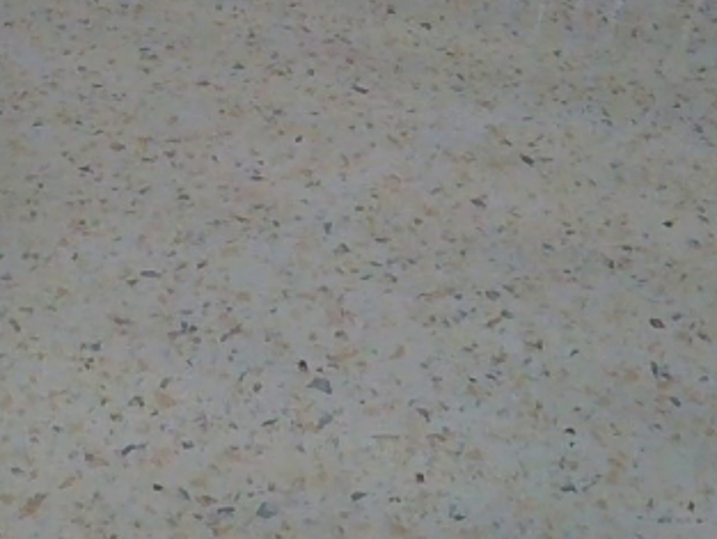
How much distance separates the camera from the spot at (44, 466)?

Looks like 7.4 in.

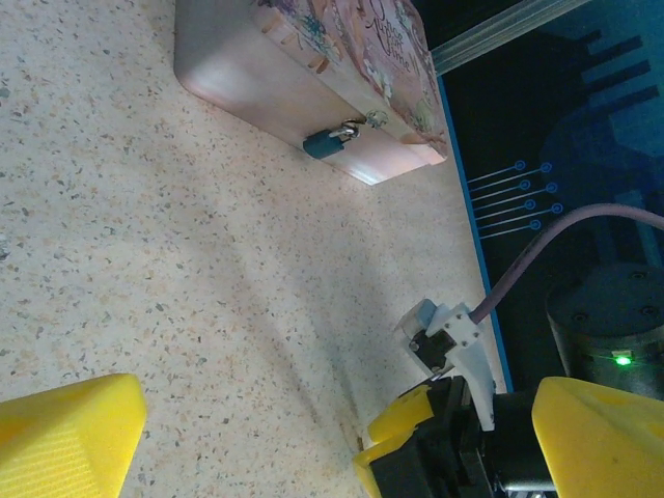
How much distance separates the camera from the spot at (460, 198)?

Looks like 26.9 in.

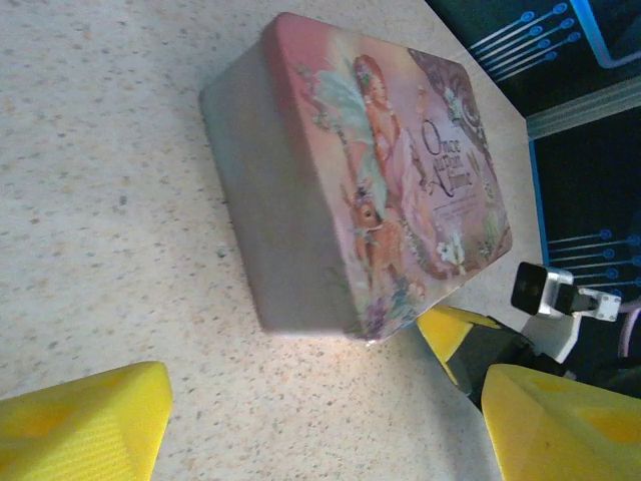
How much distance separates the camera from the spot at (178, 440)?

Looks like 8.1 in.

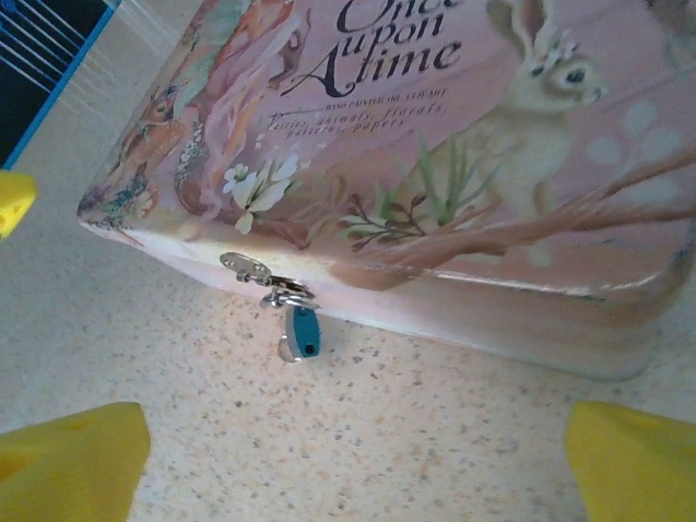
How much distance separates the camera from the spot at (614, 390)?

Looks like 5.7 in.

